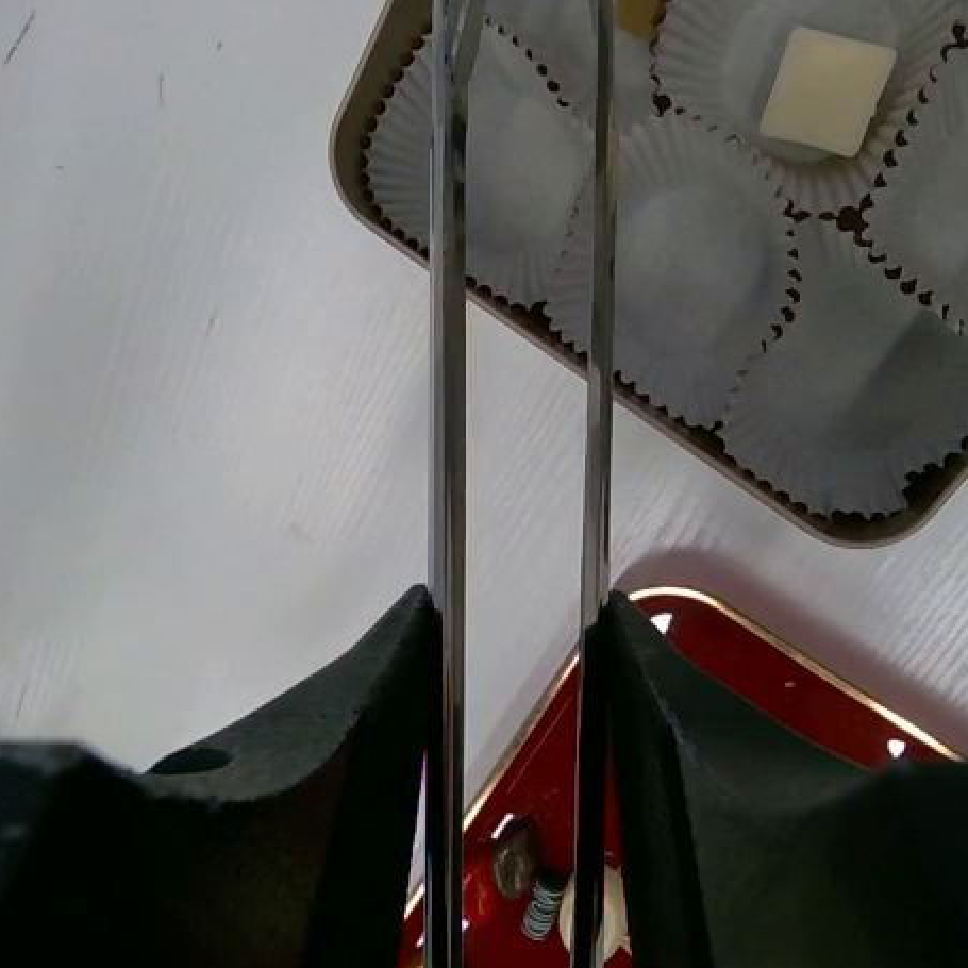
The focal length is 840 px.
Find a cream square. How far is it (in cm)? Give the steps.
Pixel: (830, 81)
Edges: (776, 75), (875, 108)
Span in the image = sqrt((875 - 776)^2 + (108 - 75)^2) = 104 px
Physical span ≈ 2.7 cm
Distance from the camera = focal length * physical span / span in the image = 840 * 2.7 / 104 = 21.8 cm
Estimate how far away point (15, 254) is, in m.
0.330
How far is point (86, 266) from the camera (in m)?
0.321
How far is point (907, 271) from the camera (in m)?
0.210
